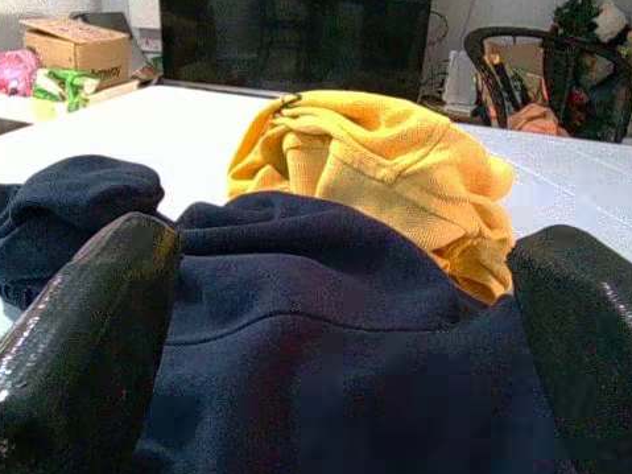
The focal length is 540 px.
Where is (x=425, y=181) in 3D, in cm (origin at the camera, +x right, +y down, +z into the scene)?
(4.8, -2.5, 23.8)

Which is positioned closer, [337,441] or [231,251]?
[337,441]

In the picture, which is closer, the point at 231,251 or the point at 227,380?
the point at 227,380

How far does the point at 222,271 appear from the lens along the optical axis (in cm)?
16.9

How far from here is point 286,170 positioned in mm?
306

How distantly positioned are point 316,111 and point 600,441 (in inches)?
9.10

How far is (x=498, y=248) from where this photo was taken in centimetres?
25.0

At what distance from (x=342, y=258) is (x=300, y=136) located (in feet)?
0.391

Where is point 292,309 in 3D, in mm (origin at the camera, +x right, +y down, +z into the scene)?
(-6, 19, 139)

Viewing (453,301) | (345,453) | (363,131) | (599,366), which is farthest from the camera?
(363,131)

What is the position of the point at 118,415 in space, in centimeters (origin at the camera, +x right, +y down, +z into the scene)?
(-2.6, 2.4, 7.1)

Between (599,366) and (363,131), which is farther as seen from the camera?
(363,131)

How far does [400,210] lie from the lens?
24.3 cm

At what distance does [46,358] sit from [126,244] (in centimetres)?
2.5

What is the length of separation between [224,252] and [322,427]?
0.087 meters

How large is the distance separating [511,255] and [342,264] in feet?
0.290

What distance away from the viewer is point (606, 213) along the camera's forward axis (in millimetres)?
479

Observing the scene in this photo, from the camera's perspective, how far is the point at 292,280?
0.155m

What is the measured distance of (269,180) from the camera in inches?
12.27

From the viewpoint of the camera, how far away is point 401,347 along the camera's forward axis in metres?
0.131

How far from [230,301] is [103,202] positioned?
9.1 centimetres

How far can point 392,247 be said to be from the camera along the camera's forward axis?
19.0cm

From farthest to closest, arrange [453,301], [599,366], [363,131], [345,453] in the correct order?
[363,131], [453,301], [345,453], [599,366]
